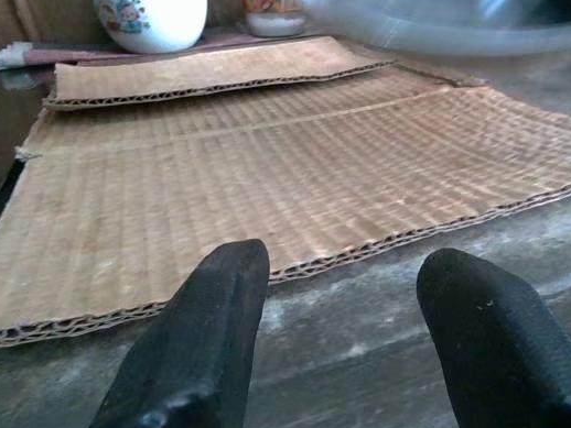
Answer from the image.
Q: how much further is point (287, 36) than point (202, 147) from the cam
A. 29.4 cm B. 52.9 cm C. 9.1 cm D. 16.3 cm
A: A
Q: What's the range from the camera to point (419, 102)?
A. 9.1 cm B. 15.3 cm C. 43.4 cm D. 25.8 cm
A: D
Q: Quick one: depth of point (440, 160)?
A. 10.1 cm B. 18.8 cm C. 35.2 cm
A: B
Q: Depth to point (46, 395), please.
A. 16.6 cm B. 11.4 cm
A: B
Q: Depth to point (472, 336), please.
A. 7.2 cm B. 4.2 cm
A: A
